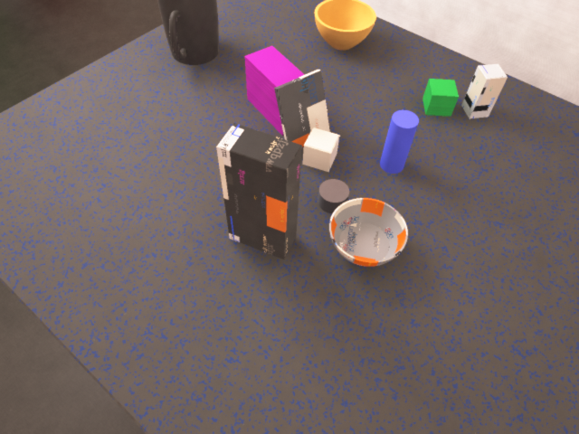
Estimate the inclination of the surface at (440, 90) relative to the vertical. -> About 89 degrees
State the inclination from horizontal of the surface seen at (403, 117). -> About 0 degrees
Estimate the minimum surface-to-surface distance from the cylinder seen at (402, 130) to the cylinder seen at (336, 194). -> About 3 in
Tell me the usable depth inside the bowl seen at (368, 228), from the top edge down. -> About 1 in
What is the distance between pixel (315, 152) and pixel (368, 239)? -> About 5 in
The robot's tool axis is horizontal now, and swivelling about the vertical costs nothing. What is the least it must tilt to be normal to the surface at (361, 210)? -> About 25 degrees
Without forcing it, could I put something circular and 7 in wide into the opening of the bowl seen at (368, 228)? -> Nope
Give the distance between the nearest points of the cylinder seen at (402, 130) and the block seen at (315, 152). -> About 2 in
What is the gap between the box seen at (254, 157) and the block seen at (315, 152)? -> About 4 in
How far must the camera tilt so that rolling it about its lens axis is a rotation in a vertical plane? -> About 54 degrees
